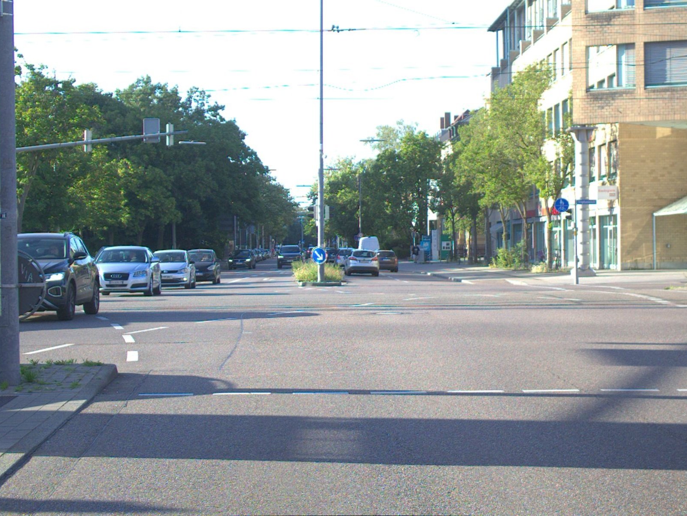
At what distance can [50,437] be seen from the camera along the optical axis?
10751mm

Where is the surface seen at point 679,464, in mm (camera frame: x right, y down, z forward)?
(2181, 1327, 9551)

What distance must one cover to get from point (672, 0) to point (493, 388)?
5484cm

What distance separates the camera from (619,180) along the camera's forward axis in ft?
260

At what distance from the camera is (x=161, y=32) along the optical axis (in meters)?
29.5

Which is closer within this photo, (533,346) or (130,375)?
(130,375)

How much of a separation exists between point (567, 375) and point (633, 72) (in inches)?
2097

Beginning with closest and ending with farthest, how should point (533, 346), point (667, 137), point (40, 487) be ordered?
point (40, 487) < point (533, 346) < point (667, 137)

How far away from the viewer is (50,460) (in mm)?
9724

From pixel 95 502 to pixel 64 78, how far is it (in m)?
71.5

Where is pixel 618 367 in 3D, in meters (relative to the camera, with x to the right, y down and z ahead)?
(2.94, 1.16, 15.75)

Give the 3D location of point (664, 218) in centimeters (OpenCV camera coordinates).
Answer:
(1662, -204, 7620)

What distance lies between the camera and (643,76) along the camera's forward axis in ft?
216

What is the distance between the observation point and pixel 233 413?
12.3 metres

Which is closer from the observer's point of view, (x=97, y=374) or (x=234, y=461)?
(x=234, y=461)

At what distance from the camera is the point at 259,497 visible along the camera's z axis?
8.46 metres

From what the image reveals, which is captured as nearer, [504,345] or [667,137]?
[504,345]

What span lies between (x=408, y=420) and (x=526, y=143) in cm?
6690

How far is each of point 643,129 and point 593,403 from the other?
214 ft

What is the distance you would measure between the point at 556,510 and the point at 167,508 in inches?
84.0

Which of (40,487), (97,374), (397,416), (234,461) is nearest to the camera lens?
(40,487)

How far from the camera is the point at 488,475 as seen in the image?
9121mm

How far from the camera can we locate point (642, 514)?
801 centimetres
